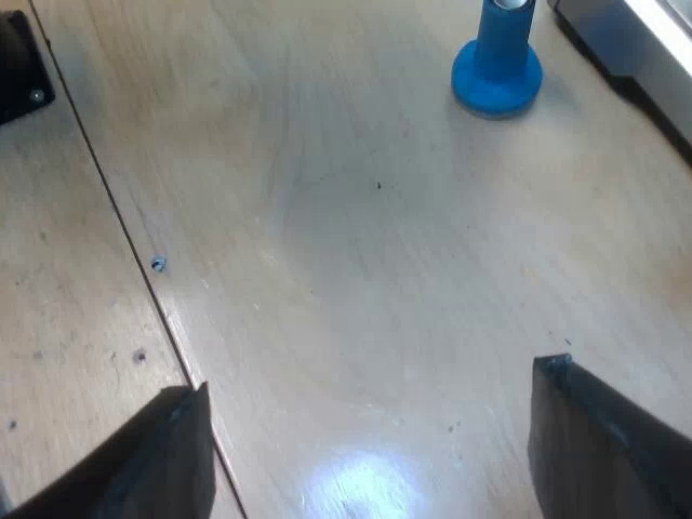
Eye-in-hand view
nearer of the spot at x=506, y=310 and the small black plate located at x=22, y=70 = spot at x=506, y=310
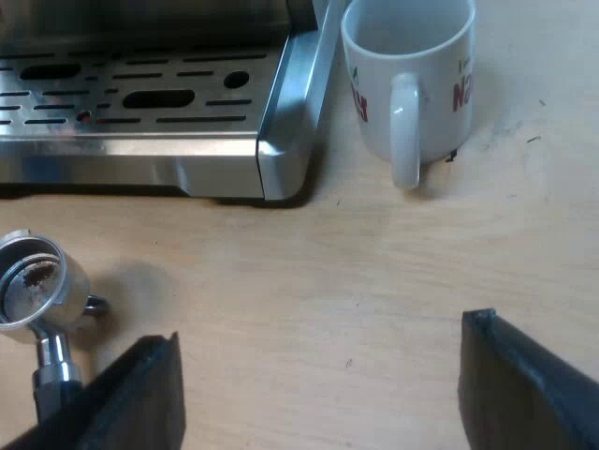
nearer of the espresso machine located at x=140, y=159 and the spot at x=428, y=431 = spot at x=428, y=431
